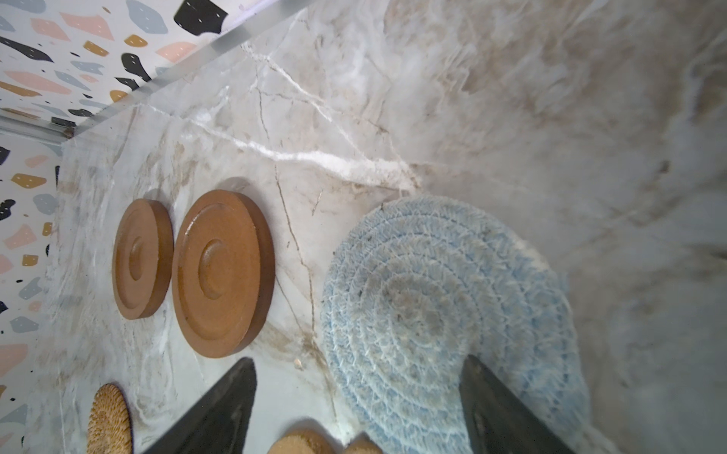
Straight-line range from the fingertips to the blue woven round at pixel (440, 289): 43 millimeters.
